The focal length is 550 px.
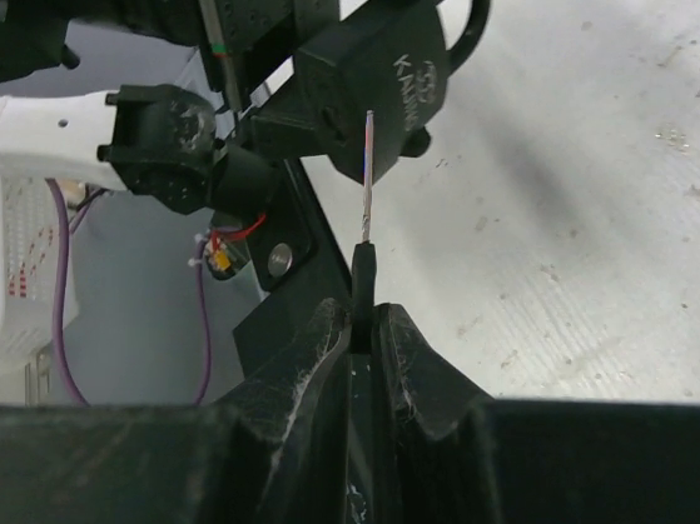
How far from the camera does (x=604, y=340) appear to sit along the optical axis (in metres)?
0.292

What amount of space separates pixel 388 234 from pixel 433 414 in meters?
0.344

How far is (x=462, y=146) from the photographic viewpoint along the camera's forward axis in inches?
15.16

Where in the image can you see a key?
(367, 198)

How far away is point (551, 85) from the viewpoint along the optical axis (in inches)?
13.68

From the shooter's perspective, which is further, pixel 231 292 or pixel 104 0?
pixel 231 292

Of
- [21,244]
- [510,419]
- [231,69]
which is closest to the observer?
[510,419]

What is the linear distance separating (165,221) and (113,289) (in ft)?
0.425

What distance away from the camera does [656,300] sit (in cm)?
27.8

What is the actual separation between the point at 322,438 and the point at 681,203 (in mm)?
273

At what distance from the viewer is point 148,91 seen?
42.2 centimetres

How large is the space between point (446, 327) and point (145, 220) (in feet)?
1.537

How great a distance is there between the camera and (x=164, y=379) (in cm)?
57.6

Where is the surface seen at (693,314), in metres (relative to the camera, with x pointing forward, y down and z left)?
(0.265, 0.026, -0.172)

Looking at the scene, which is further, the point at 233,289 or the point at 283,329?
the point at 233,289

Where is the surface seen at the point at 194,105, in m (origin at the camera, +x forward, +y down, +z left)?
(0.431, -0.124, 0.122)

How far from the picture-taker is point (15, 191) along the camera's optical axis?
2.442ft

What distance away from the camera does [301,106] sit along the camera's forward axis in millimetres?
232
